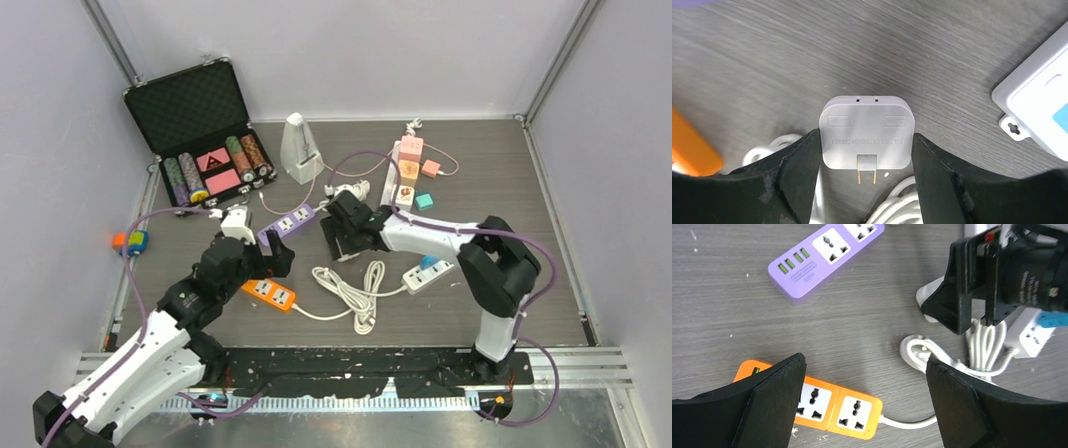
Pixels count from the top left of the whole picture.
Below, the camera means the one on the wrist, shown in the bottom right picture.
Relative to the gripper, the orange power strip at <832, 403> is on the left.
